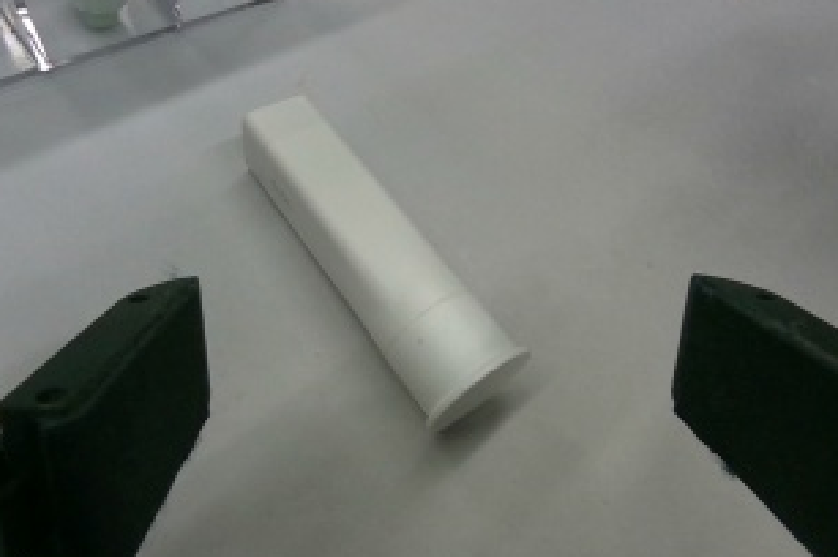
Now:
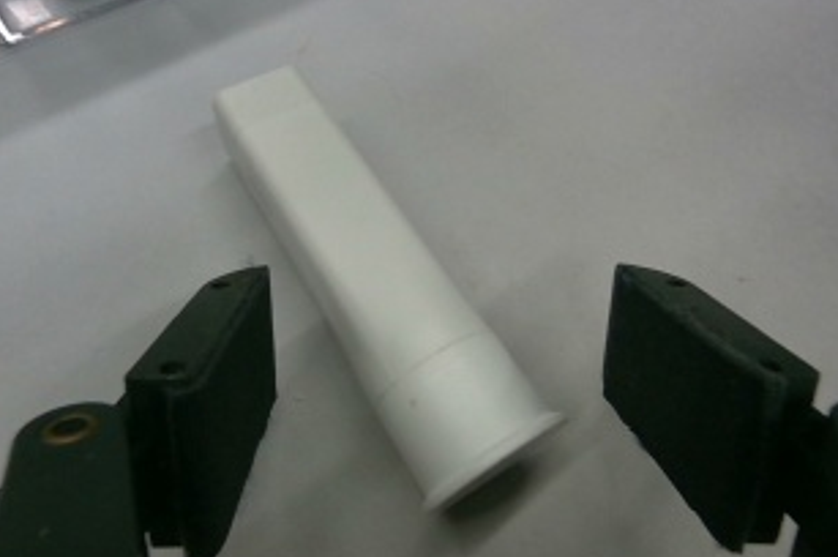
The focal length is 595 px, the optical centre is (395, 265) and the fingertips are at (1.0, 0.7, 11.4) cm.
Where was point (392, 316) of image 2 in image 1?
[399, 279]
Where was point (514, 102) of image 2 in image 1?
[474, 127]
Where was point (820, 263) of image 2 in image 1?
[705, 253]
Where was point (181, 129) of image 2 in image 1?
[204, 144]
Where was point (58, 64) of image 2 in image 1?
[91, 88]
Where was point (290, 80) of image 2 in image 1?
[304, 105]
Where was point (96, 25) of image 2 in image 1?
[122, 57]
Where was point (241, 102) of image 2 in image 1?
[267, 121]
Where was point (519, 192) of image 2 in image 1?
[481, 197]
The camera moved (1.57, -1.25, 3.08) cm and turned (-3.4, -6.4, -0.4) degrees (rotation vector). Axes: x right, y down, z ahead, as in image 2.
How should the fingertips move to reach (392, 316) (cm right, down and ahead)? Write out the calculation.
In image 1: (399, 279)
Lens distortion: small
Without the rotation = (399, 279) rotated by (3.4, 6.4, 0.4) degrees = (466, 244)
Disparity in x = 466 − 392 = 74 px
Pixels from centre = 466 − 395 = 71 px
Depth = (focal length × move right − pixels from centre × move ahead) / disparity = (595 × 1.57 − 71 × 3.08) / 74 = (934.15 − 218.68) / 74 = 715.47 / 74 = 9.7 cm
Right of the camera = (x − centre x) × depth / focal length = (392 − 395) × 9.7 / 595 = 0.0 cm
Down from the camera = (y − centre y) × depth / focal length = (316 − 265) × 9.7 / 595 = 0.8 cm
From the fingertips = (right, down, depth) − fingertips = (0.0, 0.8, 9.7) − (1.0, 0.7, 11.4) = (-1.0, 0.1, -1.7) cm
If I closed now, would that point be between the fingertips? yes
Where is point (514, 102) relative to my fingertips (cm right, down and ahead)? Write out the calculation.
In image 1: (474, 127)
Lens distortion: small
Without the rotation = (474, 127) rotated by (3.4, 6.4, 0.4) degrees = (546, 87)
Disparity in x = 546 − 514 = 32 px
Pixels from centre = 546 − 395 = 151 px
Depth = (focal length × move right − pixels from centre × move ahead) / disparity = (595 × 1.57 − 151 × 3.08) / 32 = (934.15 − 465.08) / 32 = 469.07 / 32 = 14.7 cm
Right of the camera = (x − centre x) × depth / focal length = (514 − 395) × 14.7 / 595 = 2.9 cm
Down from the camera = (y − centre y) × depth / focal length = (102 − 265) × 14.7 / 595 = -4.0 cm
From the fingertips = (right, down, depth) − fingertips = (2.9, -4.0, 14.7) − (1.0, 0.7, 11.4) = (1.9, -4.7, 3.3) cm
If I closed now, would that point be between the fingertips? no
